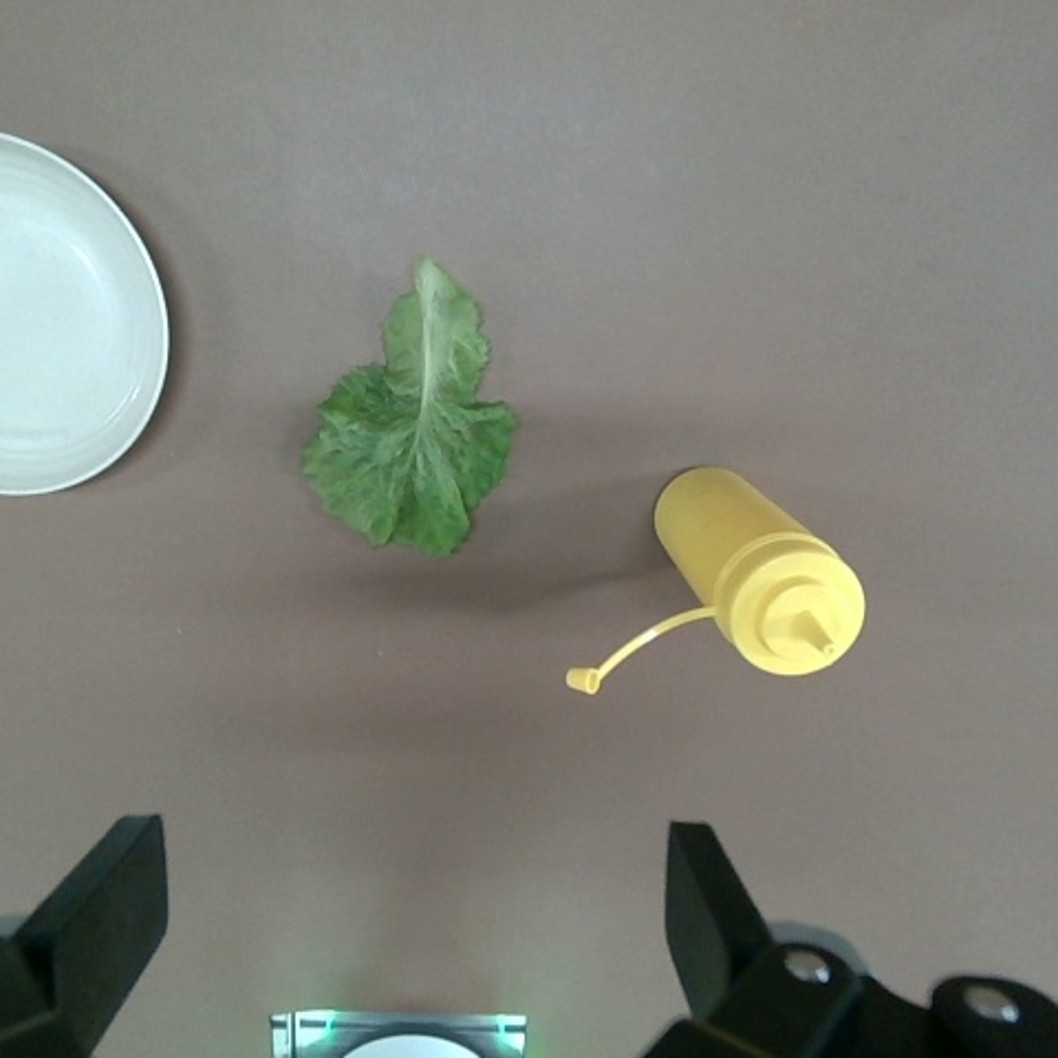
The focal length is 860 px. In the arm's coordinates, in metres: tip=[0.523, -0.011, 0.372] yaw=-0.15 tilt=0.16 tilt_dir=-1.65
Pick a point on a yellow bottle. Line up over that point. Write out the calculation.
Yellow bottle: at (781, 596)
Spot straight below the gripper: (450, 467)
Gap right in the picture: about 0.146 m
Gap up in the picture: about -0.027 m
Picture right, in the arm's axes = (cos(yaw), sin(yaw)) = (cos(-0.15), sin(-0.15)) = (0.989, -0.149)
Picture up, in the arm's axes = (-sin(yaw), cos(yaw)) = (0.149, 0.989)
Move = gap right * picture right + gap up * picture up = 0.146 * (0.989, -0.149) + (-0.027) * (0.149, 0.989) = (0.140, -0.048) m
Goal = tip + move = (0.523, -0.011) + (0.140, -0.048) = (0.663, -0.059) m
Length of the move = sqrt(0.140^2 + (-0.048)^2) = 0.148 m
Lined up before the move (within 0.02 m)? 0.148 >= 0.02, so no
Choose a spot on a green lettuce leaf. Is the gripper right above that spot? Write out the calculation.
Green lettuce leaf: at (404, 457)
Spot straight below the gripper: (450, 467)
Gap right in the picture: about -0.027 m
Gap up in the picture: about 0.008 m
Picture right, in the arm's axes = (cos(yaw), sin(yaw)) = (cos(-0.15), sin(-0.15)) = (0.989, -0.149)
Picture up, in the arm's axes = (-sin(yaw), cos(yaw)) = (0.149, 0.989)
Move = gap right * picture right + gap up * picture up = -0.027 * (0.989, -0.149) + 0.008 * (0.149, 0.989) = (-0.026, 0.012) m
Goal = tip + move = (0.523, -0.011) + (-0.026, 0.012) = (0.497, 0.001) m
Length of the move = sqrt((-0.026)^2 + 0.012^2) = 0.029 m
Lined up (within 0.02 m)? 0.029 >= 0.02, so no
